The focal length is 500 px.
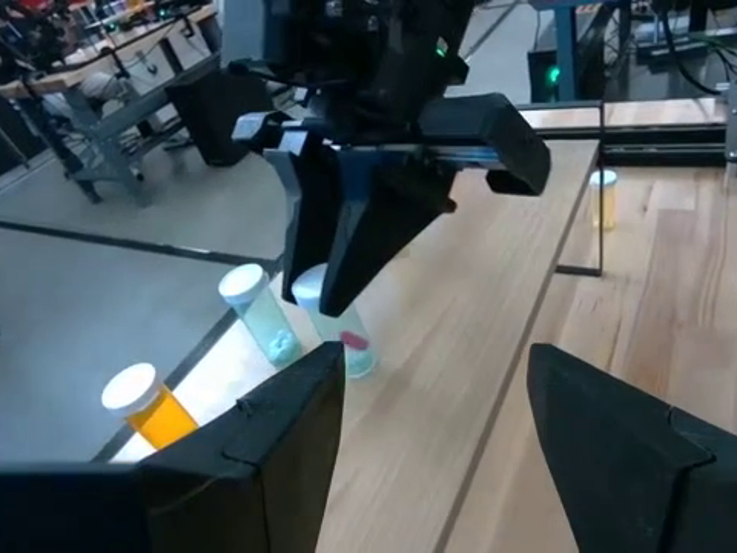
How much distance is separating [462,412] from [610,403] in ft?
0.583

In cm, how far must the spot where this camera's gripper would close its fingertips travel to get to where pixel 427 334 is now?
18.7

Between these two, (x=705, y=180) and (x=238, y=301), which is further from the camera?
(x=705, y=180)

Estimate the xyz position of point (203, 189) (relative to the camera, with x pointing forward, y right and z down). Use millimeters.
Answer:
(3096, -998, -527)

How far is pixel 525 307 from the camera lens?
28.4 cm

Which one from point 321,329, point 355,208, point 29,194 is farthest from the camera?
point 29,194

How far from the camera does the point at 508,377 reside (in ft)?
0.847

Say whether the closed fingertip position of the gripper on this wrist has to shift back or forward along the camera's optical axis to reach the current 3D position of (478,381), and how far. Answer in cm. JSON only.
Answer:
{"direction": "forward", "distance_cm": 14.7}

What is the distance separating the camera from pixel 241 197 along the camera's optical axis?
9.302ft

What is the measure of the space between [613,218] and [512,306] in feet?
1.062

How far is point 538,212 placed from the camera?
0.349 m

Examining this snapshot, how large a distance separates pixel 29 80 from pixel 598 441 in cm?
370.8

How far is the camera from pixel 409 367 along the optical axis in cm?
27.8

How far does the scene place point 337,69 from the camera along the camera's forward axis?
0.207 metres

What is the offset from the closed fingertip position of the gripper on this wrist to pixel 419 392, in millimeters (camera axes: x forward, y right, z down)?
(154, 10, 42)

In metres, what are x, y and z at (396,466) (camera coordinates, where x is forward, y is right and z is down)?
(0.235, 0.014, 0.090)

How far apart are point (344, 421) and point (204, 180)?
3174 mm

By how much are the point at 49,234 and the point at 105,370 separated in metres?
1.750

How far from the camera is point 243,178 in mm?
3040

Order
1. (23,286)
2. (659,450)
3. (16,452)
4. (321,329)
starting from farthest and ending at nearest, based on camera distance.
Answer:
(23,286), (16,452), (321,329), (659,450)

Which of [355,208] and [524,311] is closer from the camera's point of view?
[355,208]

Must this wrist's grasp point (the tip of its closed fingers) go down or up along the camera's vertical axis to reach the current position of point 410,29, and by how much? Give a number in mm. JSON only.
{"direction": "up", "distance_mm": 121}

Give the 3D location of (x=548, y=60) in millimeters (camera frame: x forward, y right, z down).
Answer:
(1824, 679, -811)

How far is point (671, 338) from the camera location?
403 mm

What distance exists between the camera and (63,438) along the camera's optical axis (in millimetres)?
1768

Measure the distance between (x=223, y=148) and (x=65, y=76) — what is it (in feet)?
2.959
